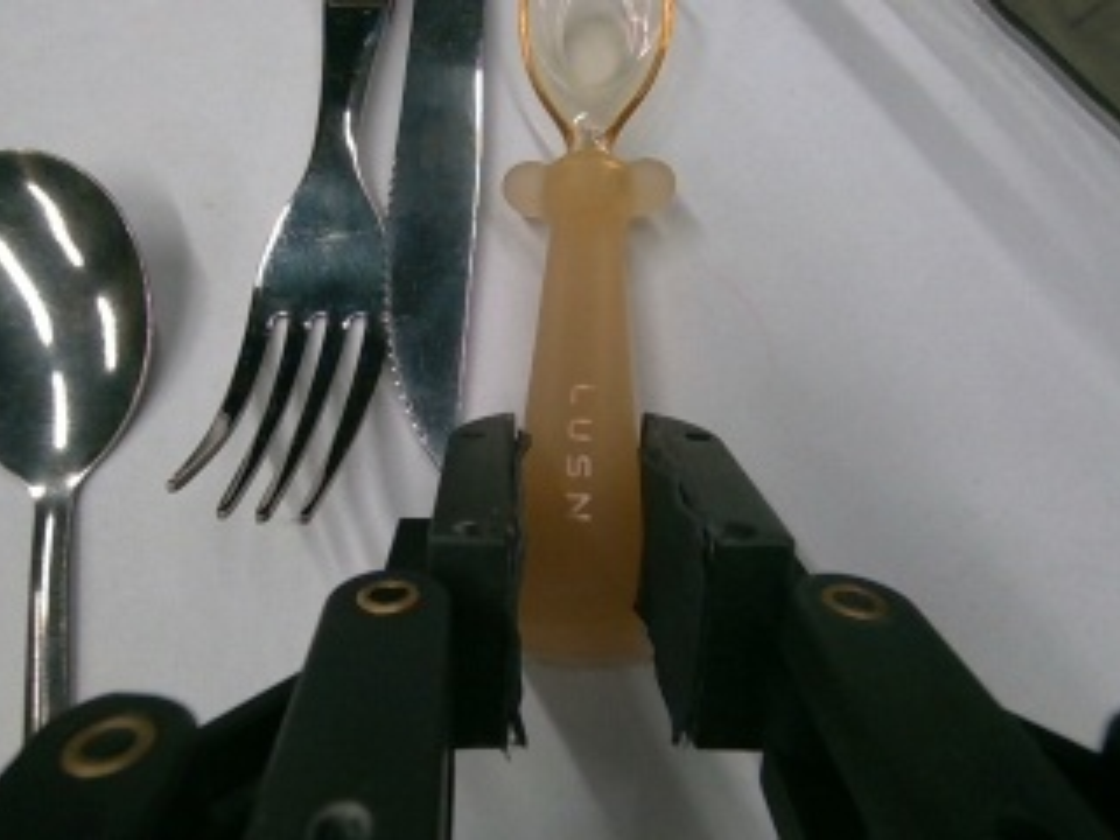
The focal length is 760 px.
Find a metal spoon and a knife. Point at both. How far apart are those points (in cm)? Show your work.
Metal spoon: pixel (29, 292), depth ≈ 11.5 cm
Knife: pixel (435, 166), depth ≈ 13.0 cm
Difference across the image ≈ 6.5 cm
Depth difference = 13.0 - 11.5 = 1.5 cm
Straight-line distance = √(difference across the image² + depth difference²) = √(6.5² + 1.5²) = 6.7 cm
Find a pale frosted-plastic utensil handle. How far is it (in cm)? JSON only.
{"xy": [586, 194], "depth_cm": 12.0}
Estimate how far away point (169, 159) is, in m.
0.140
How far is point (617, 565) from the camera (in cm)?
7.9
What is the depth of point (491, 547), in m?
0.066
